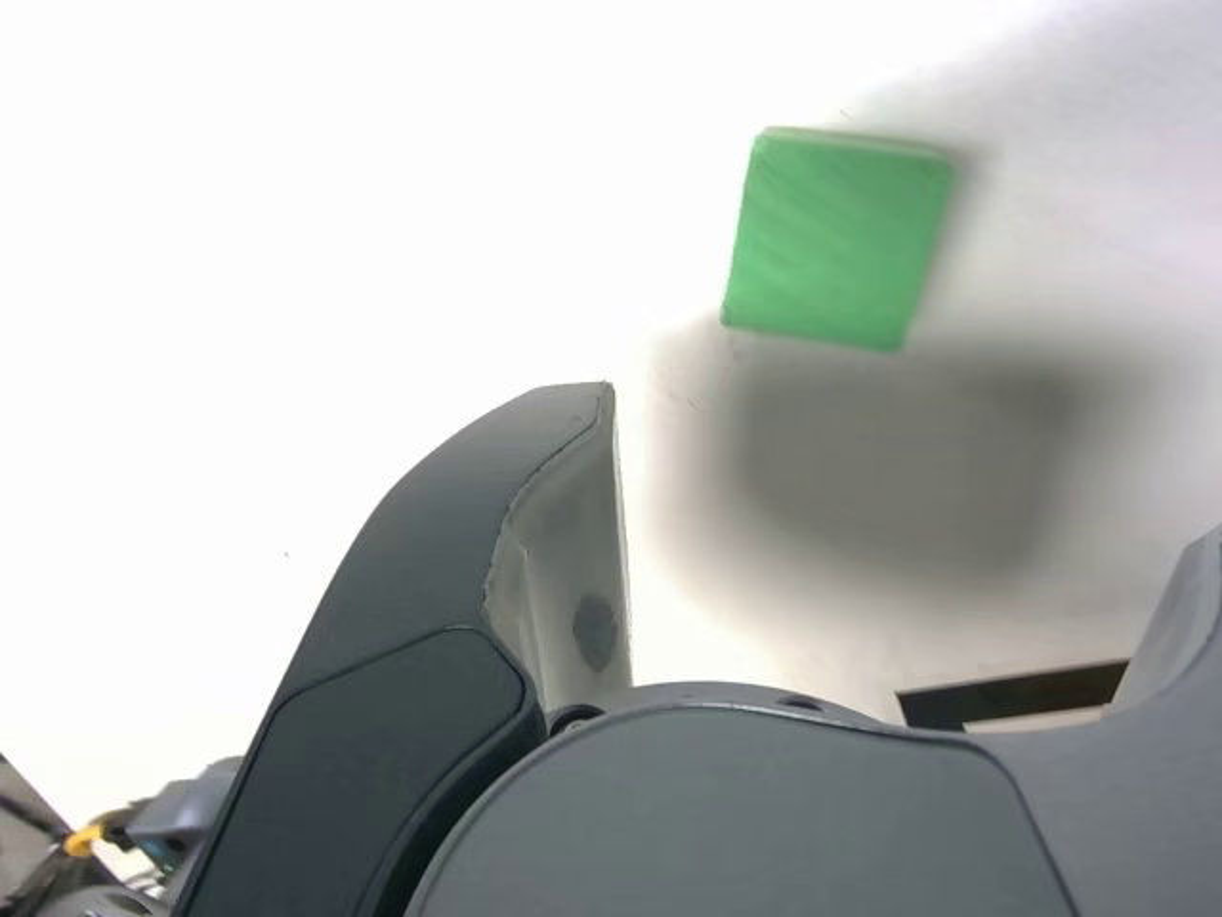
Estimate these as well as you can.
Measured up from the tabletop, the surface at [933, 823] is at 16.5 cm.
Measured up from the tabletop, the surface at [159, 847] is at 3.1 cm.
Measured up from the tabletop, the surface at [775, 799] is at 16.5 cm.
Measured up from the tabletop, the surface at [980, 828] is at 16.5 cm.
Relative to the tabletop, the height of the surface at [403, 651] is 15.3 cm.
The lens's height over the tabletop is 20.3 cm.
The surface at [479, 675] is 15.5 cm above the tabletop.
